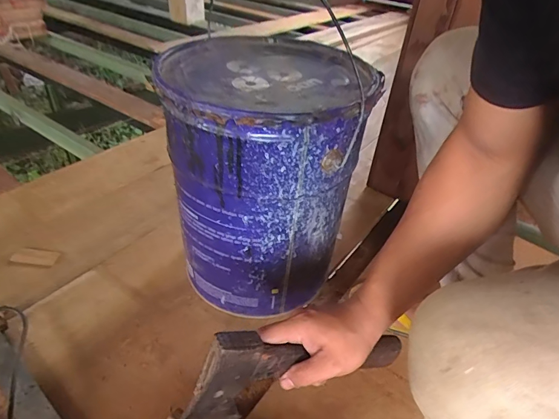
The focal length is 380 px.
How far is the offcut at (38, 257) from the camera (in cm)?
69.9
